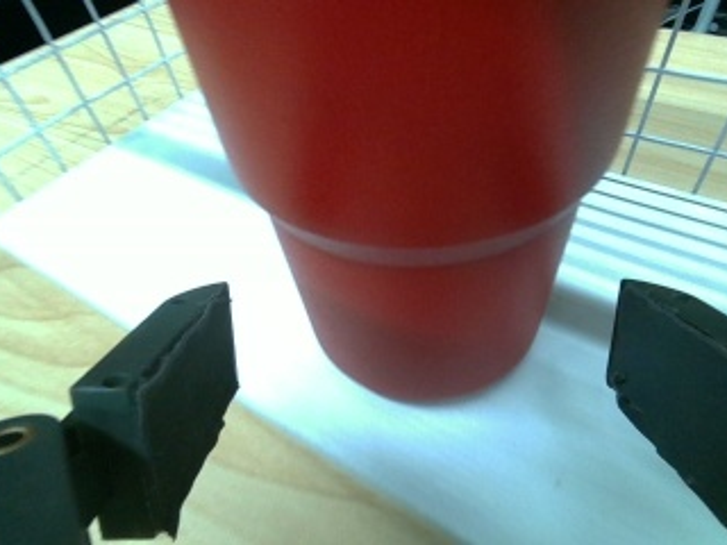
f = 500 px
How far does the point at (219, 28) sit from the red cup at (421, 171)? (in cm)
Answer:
~3.4 cm
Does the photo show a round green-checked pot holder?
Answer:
No.
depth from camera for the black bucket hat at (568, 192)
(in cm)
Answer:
I'd need a view that shows the black bucket hat, and this one doesn't.
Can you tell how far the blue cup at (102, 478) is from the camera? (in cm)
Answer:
I don't see any blue cup in this image.
